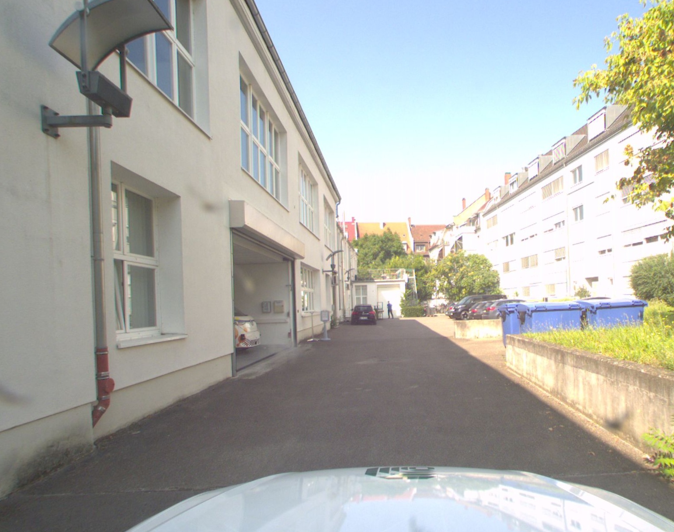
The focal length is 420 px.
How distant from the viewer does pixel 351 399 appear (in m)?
6.77

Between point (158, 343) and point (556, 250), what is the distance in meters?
37.1

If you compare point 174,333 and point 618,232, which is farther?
point 618,232

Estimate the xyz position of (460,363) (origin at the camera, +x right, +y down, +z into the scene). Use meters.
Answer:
(2.96, 2.29, 9.70)

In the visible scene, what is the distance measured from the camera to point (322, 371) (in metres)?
10.0

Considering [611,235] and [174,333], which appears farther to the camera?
[611,235]

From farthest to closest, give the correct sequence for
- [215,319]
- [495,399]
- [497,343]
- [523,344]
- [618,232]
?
[618,232] > [497,343] > [215,319] > [523,344] > [495,399]

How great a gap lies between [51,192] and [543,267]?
134ft

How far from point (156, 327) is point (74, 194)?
3.11 m

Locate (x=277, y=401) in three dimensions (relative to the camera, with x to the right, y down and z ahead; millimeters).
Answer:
(-949, 2208, 6987)

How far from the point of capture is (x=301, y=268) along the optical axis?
55.5ft

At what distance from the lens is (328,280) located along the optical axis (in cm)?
2513

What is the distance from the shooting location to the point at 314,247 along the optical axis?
20.2m

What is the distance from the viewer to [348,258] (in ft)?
147

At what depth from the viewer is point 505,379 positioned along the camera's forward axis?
738 cm

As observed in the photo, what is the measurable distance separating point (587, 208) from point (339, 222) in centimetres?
1950

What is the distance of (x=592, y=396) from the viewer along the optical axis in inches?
184

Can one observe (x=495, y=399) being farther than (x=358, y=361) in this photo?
No

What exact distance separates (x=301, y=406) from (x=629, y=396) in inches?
178

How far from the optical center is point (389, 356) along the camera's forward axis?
1208 cm

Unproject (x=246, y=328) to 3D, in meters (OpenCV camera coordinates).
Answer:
(-2.77, 1.95, 13.60)

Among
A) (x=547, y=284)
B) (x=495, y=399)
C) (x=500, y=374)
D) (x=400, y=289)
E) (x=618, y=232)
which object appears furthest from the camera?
(x=400, y=289)

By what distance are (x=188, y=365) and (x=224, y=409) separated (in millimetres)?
1048
